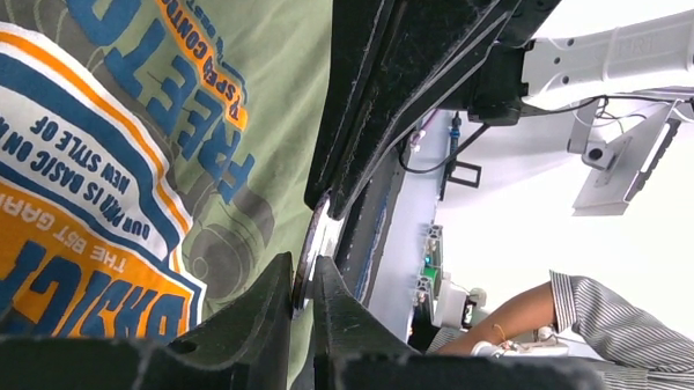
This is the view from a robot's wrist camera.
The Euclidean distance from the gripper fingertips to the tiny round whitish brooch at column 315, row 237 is 17 mm.
